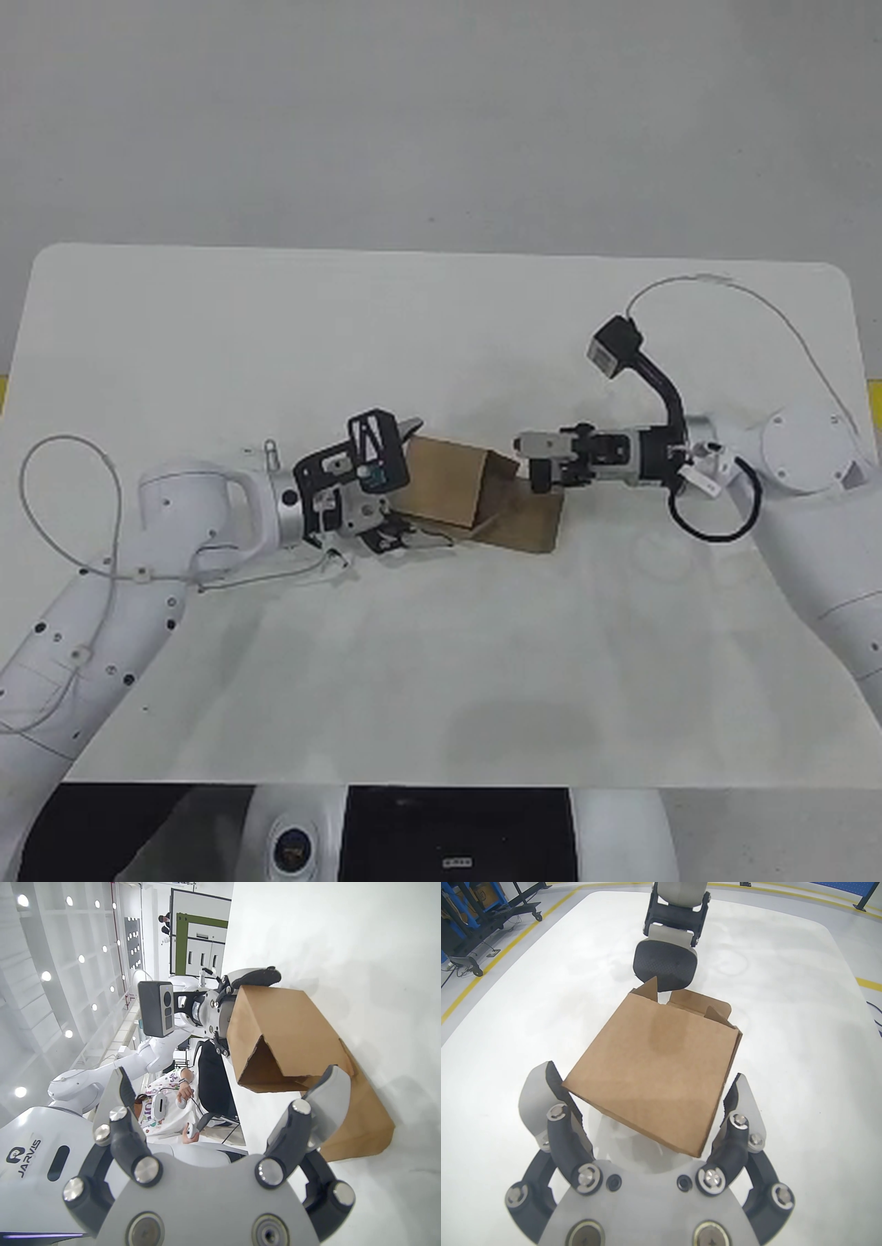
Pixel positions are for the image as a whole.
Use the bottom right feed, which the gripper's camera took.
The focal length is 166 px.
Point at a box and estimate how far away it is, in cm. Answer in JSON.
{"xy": [654, 1074], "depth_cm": 9.3}
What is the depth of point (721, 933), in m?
0.299
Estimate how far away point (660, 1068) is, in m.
0.094
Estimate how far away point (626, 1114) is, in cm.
8.4
